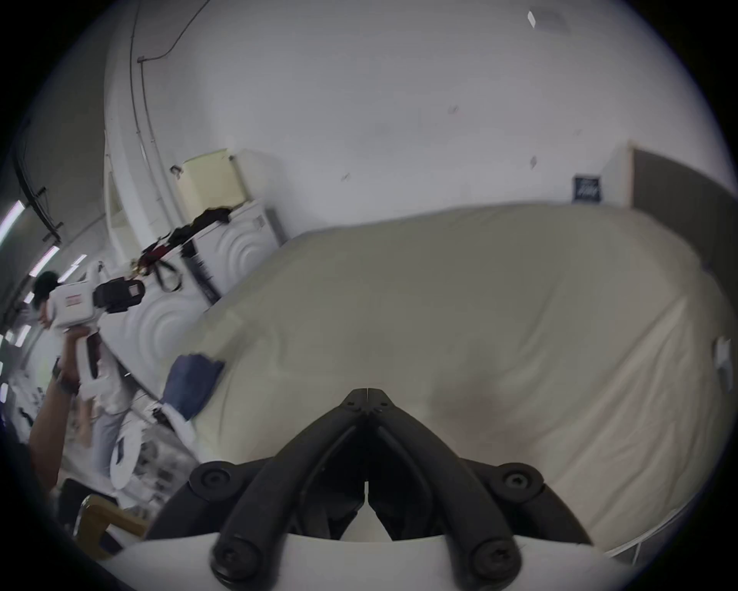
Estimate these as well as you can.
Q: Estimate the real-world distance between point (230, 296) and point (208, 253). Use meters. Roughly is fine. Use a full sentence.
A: The distance from point (230, 296) to point (208, 253) is 0.33m.
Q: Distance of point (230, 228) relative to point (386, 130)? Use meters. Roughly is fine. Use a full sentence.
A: The distance separating point (386, 130) and point (230, 228) is roughly 0.99m.
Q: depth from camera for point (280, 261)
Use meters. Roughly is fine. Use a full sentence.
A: Point (280, 261) is at a depth of 1.02m.
